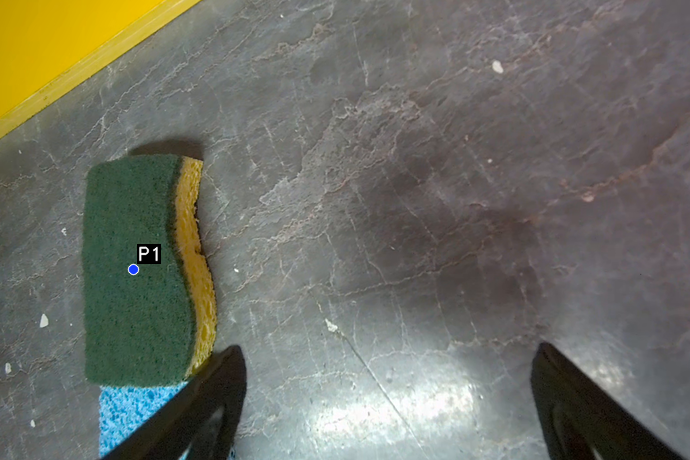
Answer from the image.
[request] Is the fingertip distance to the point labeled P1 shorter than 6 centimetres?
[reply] no
